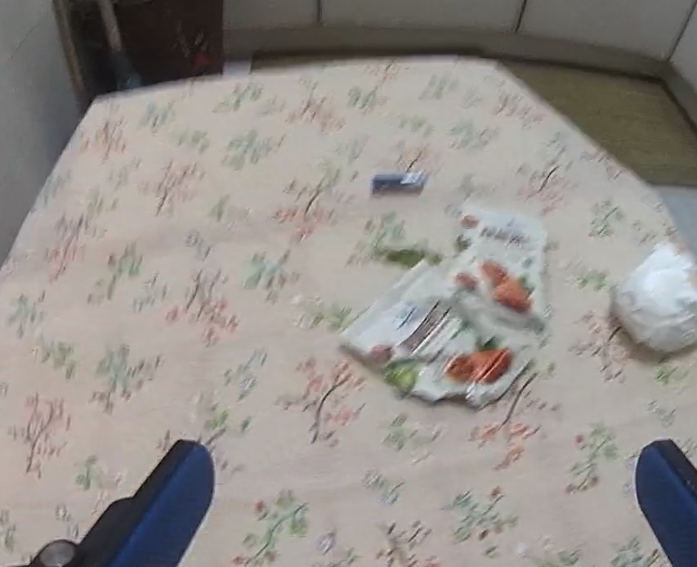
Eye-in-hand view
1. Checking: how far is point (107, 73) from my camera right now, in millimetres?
~621 millimetres
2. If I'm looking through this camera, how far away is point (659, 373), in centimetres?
~30.5 centimetres
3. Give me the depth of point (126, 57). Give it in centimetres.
~59.9 centimetres
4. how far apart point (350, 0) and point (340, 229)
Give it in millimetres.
~674 millimetres
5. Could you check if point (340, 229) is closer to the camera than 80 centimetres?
Yes
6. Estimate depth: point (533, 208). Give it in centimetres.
~39.0 centimetres
